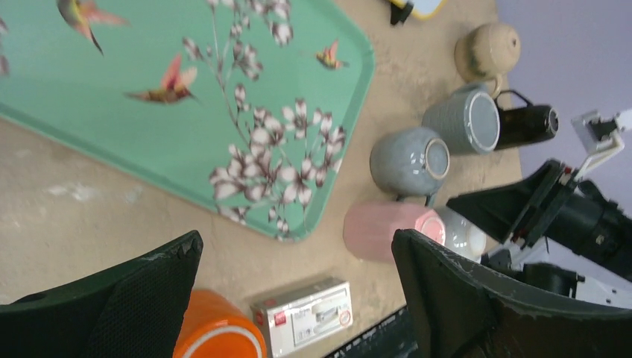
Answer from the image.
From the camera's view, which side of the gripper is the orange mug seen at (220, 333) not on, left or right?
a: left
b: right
b
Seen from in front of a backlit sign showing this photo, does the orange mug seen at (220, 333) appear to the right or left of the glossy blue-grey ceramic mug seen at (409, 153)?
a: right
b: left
b
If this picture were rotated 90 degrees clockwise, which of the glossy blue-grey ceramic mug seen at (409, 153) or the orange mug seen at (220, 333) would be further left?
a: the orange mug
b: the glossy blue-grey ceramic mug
a
